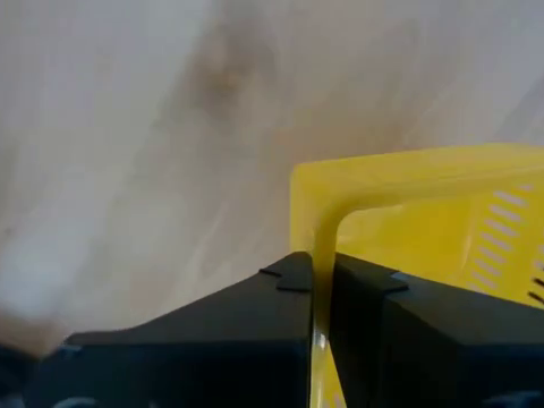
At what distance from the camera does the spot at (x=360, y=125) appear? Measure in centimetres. 17.5
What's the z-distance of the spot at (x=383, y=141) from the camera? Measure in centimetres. 17.9
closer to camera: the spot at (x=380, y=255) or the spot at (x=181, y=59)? spot at (x=181, y=59)
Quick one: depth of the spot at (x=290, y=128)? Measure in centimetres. 17.3
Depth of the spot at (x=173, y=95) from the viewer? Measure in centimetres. 16.3
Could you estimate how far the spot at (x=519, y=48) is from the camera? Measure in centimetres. 16.3
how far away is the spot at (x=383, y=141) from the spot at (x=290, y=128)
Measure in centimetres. 4.7
